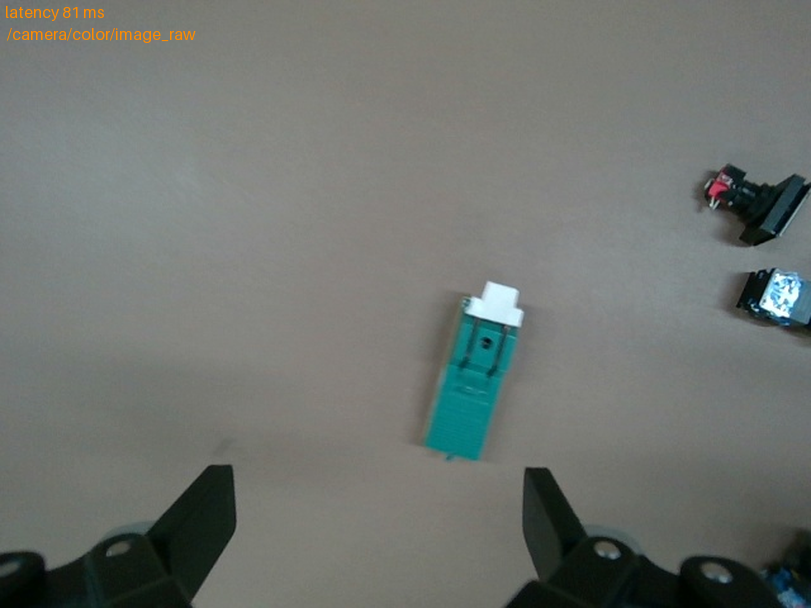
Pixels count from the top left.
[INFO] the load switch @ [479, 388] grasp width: 4.4 cm
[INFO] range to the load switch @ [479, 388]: 36.7 cm
